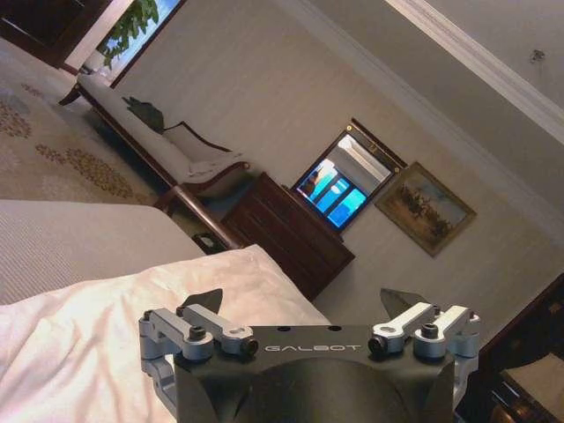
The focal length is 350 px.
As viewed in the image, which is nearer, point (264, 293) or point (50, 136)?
point (264, 293)

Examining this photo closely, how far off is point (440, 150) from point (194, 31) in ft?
9.67

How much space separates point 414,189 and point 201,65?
265.1 centimetres

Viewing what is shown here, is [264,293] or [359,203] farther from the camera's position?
[359,203]

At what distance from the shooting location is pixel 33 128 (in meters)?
2.49

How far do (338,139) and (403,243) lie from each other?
1.25 m

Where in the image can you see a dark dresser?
[286, 233]

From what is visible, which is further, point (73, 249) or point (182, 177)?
point (182, 177)

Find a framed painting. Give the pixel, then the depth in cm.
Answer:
(425, 209), 348.9 cm

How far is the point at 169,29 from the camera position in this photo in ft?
12.73

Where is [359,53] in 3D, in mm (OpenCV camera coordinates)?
(774, -1674, 3551)

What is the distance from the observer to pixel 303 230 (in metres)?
3.17

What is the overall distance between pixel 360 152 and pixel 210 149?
159.8 centimetres

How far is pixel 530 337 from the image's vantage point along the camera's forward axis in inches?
126.04

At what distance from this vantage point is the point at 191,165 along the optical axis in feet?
10.93

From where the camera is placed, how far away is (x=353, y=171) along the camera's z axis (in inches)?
140.55

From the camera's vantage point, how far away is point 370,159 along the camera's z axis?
3.54 meters

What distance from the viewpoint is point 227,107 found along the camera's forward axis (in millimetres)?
3779

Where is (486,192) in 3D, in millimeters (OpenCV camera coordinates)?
(1999, -233, 3413)

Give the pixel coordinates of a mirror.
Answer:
[339, 181]
